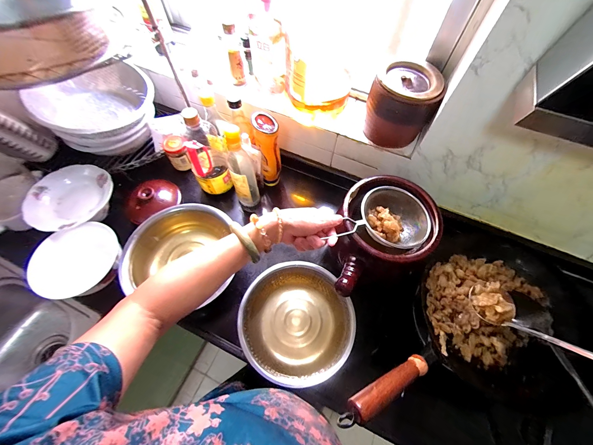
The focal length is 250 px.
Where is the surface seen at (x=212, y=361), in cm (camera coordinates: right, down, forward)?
(-44.5, 73.3, 134.4)

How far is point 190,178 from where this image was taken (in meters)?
0.797

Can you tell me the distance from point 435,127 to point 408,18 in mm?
261

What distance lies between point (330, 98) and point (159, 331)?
57.5 centimetres

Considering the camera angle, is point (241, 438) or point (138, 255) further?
point (138, 255)

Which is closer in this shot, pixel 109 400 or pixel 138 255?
pixel 109 400

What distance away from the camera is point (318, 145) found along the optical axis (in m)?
0.711

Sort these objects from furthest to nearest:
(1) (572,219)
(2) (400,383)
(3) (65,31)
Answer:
(3) (65,31) > (1) (572,219) > (2) (400,383)

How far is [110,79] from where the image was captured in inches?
28.19

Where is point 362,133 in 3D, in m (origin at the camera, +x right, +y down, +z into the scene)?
(0.168, -0.228, 0.652)

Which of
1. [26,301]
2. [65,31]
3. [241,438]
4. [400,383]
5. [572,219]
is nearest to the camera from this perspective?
[241,438]

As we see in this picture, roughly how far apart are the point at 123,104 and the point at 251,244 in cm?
70.3

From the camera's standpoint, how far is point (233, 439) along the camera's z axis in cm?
22.4

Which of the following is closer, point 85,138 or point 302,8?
point 302,8

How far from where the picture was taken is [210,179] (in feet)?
2.246

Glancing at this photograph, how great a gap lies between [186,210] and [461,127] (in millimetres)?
647

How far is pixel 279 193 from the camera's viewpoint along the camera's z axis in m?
0.821

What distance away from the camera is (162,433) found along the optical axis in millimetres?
208

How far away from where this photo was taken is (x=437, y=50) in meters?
0.555

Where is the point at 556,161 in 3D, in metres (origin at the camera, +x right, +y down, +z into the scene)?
(0.496, -0.117, 0.485)

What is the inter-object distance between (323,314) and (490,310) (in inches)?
12.70

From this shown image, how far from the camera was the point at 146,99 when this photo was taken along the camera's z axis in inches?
27.00

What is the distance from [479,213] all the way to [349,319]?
462 mm
